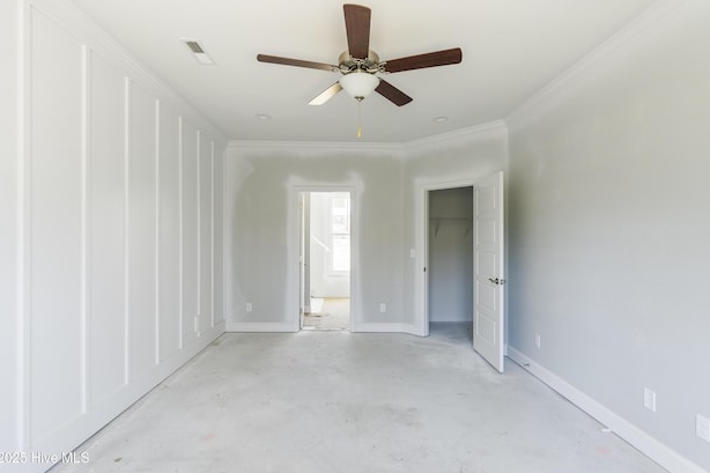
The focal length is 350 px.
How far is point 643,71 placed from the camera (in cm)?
213

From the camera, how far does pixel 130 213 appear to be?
266cm

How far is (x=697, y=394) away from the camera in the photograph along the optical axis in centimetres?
182

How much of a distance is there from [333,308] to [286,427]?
13.3 feet

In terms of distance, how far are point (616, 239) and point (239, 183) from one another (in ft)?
14.1

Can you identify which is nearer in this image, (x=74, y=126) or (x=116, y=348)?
(x=74, y=126)

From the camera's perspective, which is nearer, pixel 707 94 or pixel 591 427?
pixel 707 94

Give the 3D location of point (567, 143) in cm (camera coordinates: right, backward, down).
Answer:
(176, -286, -77)

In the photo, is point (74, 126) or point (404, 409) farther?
point (404, 409)

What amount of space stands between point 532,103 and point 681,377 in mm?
2450

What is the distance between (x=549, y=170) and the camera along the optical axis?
310 cm

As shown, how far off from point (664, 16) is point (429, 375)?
3.13 meters

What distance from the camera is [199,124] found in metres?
3.82

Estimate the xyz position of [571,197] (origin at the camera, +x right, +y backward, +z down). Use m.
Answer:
(1.77, -2.80, -0.32)

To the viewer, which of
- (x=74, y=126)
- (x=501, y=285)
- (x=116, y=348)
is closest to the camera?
(x=74, y=126)

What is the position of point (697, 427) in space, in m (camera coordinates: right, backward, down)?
(1.81, -1.83, 1.01)

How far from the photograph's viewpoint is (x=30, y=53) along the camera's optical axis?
1.81 m

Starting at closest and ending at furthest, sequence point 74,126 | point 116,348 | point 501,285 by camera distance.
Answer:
point 74,126 → point 116,348 → point 501,285

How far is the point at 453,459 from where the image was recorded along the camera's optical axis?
2.10 meters

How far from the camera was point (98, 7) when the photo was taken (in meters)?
2.01

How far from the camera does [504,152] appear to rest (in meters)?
3.93

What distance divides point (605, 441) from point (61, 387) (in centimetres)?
338

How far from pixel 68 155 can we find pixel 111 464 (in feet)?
6.05
